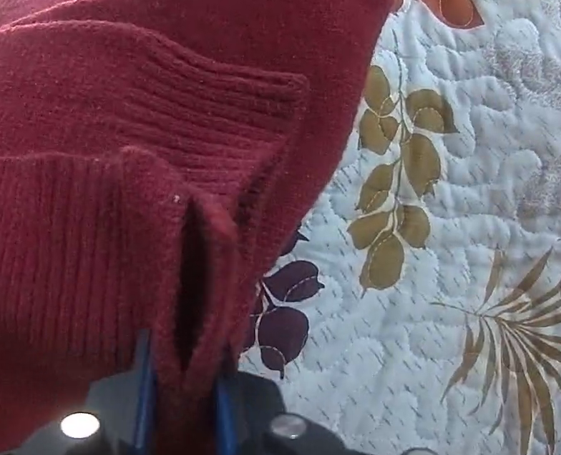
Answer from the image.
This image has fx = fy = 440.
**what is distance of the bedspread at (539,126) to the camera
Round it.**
18 cm.

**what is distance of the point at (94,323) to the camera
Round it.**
13 cm.

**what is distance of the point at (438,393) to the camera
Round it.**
18 cm.

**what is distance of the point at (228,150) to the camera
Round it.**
14 cm.

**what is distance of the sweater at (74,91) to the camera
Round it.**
16 cm.

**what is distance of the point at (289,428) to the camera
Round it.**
8 cm.

